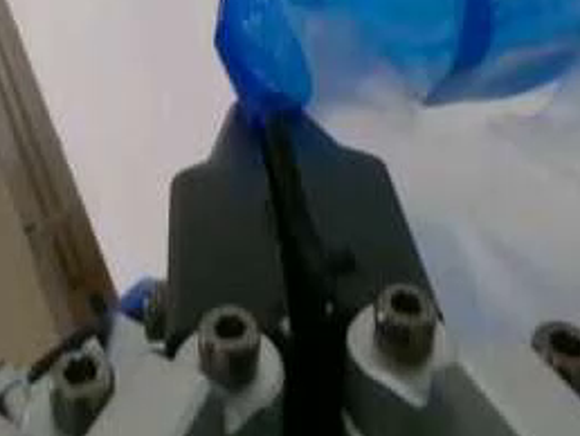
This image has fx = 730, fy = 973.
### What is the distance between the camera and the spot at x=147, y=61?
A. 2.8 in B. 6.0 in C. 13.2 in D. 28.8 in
D.

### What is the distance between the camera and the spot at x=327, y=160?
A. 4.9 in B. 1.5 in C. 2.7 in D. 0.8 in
A.

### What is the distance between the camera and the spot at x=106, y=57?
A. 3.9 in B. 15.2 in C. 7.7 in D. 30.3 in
D.

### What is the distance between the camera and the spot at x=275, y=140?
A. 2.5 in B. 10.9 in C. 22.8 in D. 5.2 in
D.

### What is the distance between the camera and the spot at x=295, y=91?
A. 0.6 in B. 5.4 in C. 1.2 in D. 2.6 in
B.

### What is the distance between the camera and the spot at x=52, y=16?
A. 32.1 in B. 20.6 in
A.

